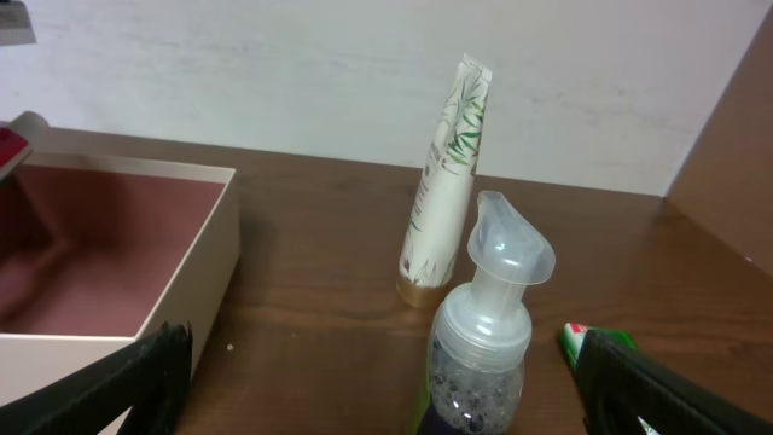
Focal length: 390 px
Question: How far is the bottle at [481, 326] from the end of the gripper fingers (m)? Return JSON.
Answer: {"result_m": 0.083}

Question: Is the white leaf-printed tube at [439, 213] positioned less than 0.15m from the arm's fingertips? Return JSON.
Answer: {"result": false}

